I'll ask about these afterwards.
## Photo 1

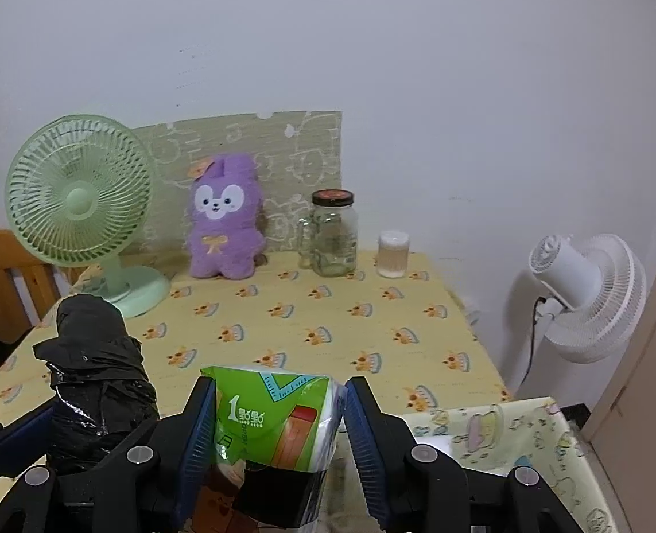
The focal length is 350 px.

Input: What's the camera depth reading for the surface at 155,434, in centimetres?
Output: I'd say 7.6cm.
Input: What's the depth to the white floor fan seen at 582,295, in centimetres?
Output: The camera is 57.6cm from the white floor fan seen at 582,295.
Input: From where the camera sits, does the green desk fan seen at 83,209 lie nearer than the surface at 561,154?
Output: yes
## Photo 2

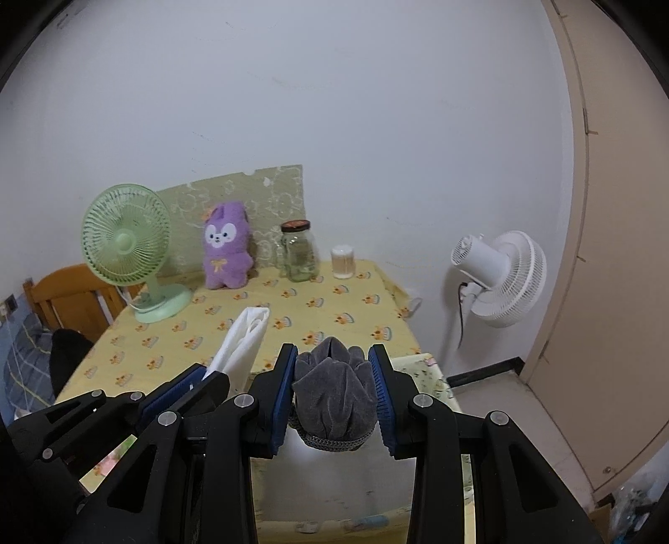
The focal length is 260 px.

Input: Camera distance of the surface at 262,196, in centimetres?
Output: Roughly 63.4cm.
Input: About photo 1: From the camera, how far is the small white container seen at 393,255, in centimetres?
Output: Looks like 60.1cm.
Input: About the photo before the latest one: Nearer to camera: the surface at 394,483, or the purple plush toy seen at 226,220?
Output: The surface at 394,483, it seems.
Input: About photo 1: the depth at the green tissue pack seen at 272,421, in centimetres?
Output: Depth: 9.3cm.
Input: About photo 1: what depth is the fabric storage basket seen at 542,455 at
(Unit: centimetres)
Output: 21.1cm or so.
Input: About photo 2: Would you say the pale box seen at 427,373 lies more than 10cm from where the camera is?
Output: yes
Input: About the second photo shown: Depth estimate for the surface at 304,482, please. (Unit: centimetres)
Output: Approximately 20.5cm.
